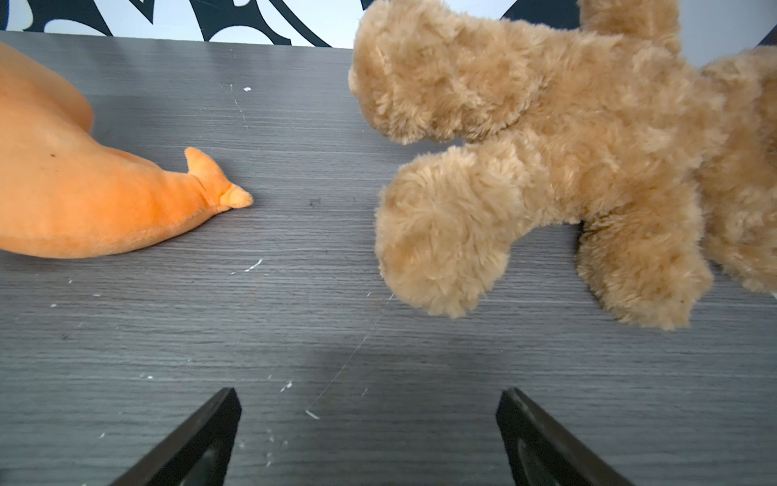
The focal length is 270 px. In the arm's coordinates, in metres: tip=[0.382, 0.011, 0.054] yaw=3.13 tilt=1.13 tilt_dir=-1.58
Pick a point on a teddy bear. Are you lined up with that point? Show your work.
Teddy bear: at (546, 168)
Spot straight below the gripper: (375, 419)
Gap right in the image ≈ 0.083 m
Gap up in the image ≈ 0.092 m
Image right, in the arm's axes = (cos(yaw), sin(yaw)) = (cos(3.13), sin(3.13)) = (-1.000, 0.012)
Image up, in the arm's axes = (-sin(yaw), cos(yaw)) = (-0.012, -1.000)
Move = gap right * image right + gap up * image up = 0.083 * (-1.000, 0.012) + 0.092 * (-0.012, -1.000) = (-0.084, -0.091) m
Goal = tip + move = (0.382, 0.011) + (-0.084, -0.091) = (0.298, -0.080) m
Distance to move = sqrt((-0.084)^2 + (-0.091)^2) = 0.124 m
Lined up (within 0.02 m)? 0.124 >= 0.02, so no
